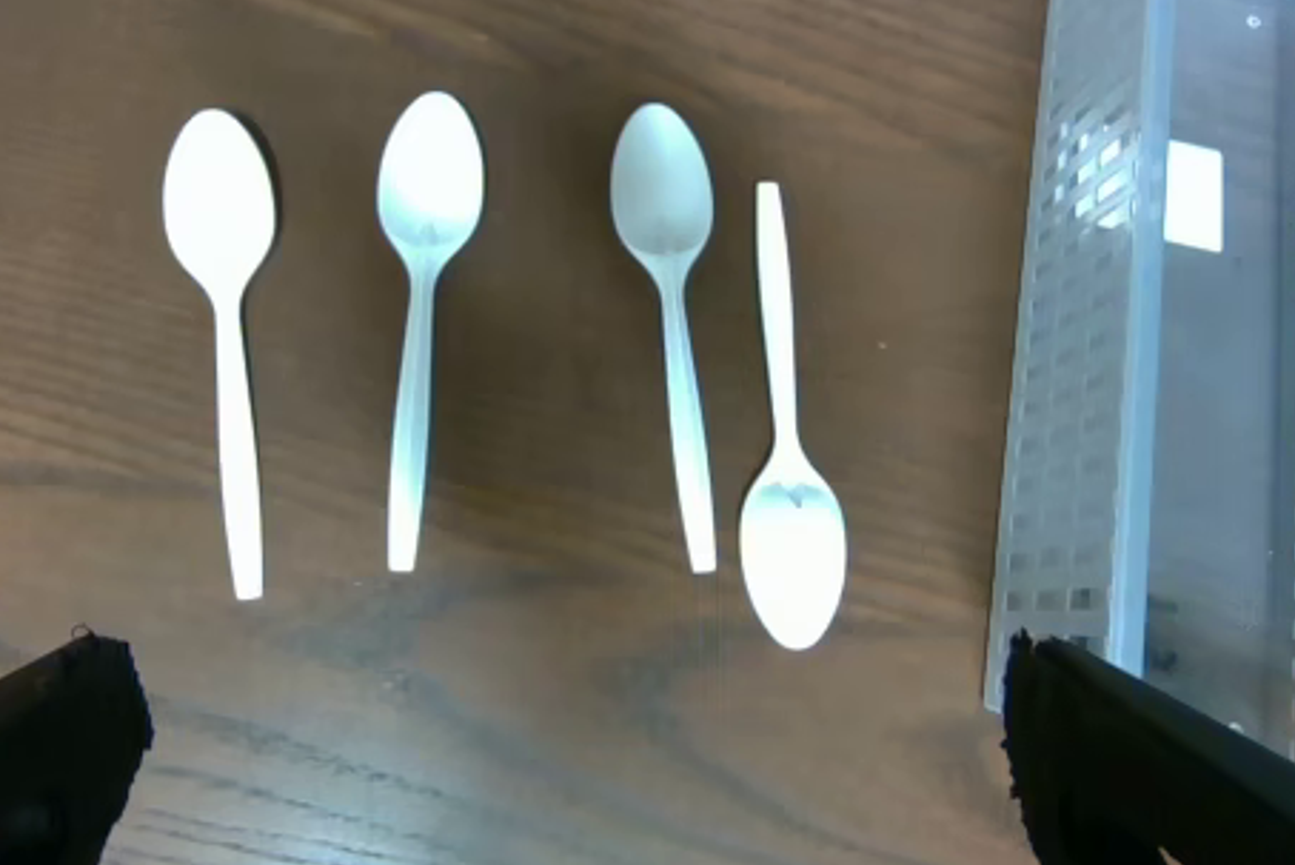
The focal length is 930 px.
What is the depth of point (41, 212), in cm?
32.5
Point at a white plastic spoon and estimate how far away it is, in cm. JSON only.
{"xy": [218, 175], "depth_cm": 32.5}
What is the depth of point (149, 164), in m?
0.333
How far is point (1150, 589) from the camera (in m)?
0.327
